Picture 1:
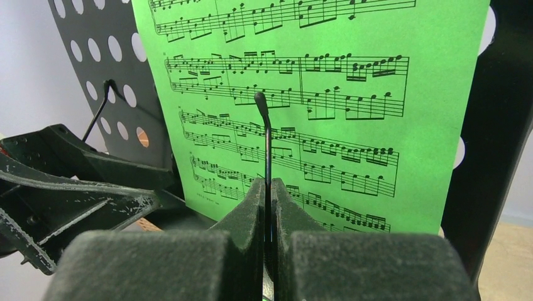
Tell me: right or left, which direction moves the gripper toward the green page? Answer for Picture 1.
right

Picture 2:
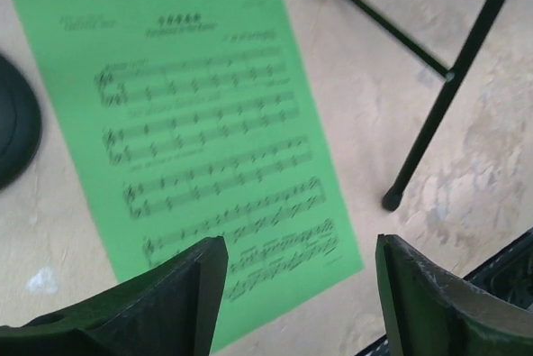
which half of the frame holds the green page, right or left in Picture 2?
left

